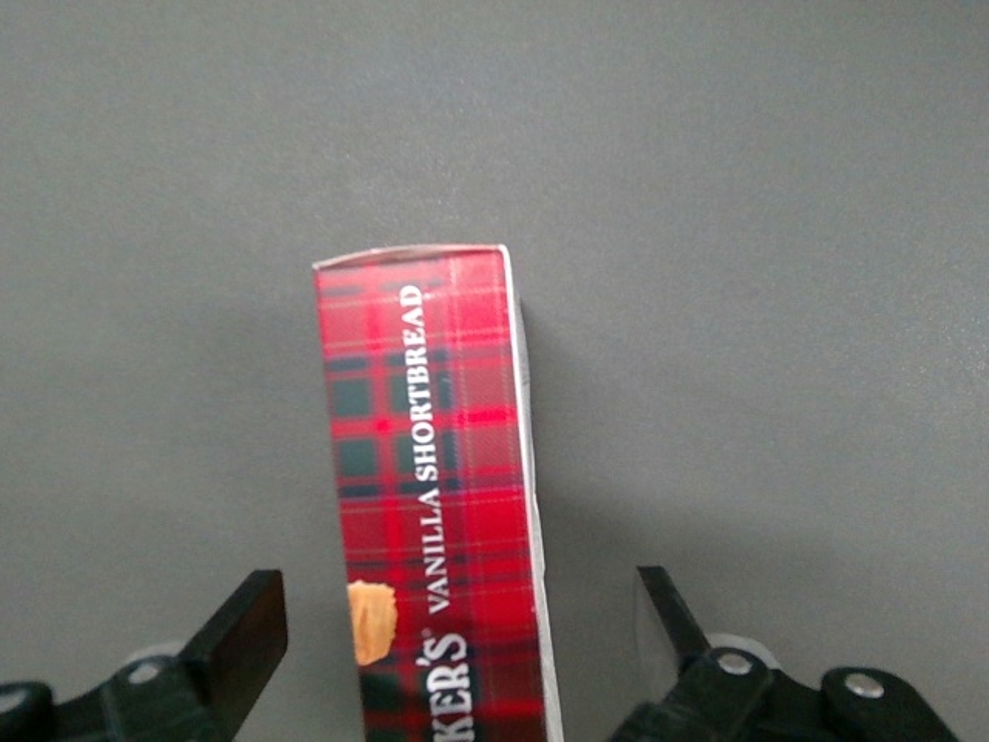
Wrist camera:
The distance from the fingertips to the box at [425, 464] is 5.8 centimeters.
